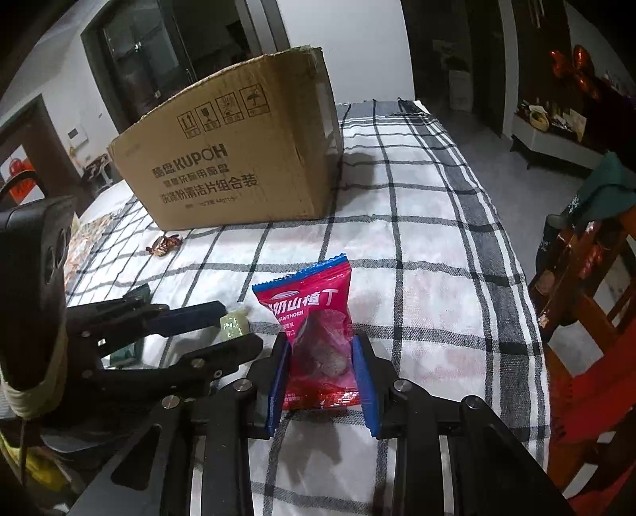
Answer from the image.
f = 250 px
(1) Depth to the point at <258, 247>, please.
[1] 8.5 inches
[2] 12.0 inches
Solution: [1]
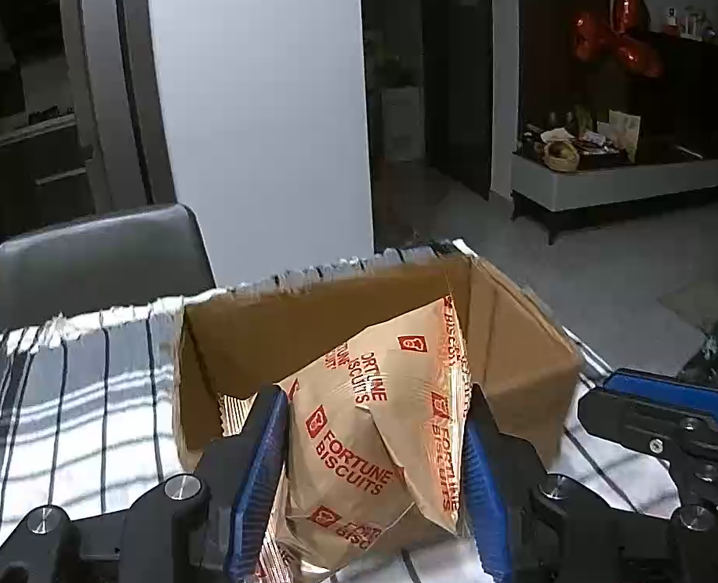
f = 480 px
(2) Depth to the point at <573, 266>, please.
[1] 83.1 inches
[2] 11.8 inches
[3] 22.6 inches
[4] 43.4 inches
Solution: [1]
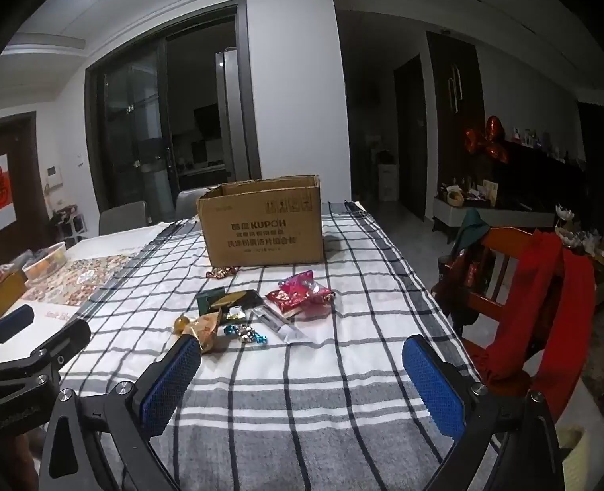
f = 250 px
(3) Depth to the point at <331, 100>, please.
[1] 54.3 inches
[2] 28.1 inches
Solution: [1]
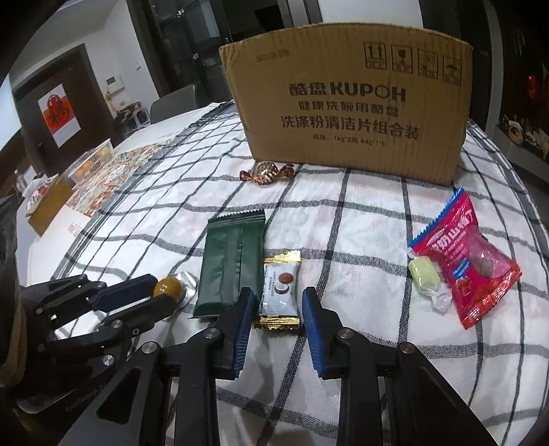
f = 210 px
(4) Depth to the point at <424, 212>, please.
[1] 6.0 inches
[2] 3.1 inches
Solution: [1]
